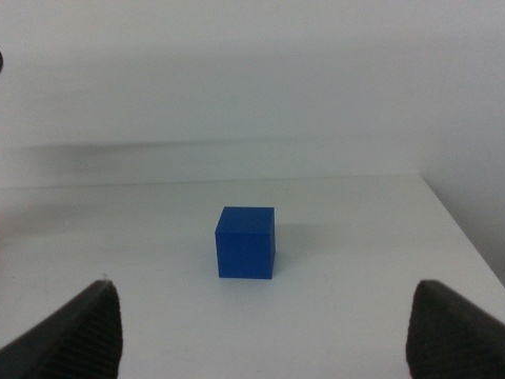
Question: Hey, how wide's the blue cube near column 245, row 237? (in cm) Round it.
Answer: about 5 centimetres

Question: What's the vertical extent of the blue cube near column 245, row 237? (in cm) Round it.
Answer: about 5 centimetres

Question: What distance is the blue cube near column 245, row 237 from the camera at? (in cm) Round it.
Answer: about 42 centimetres

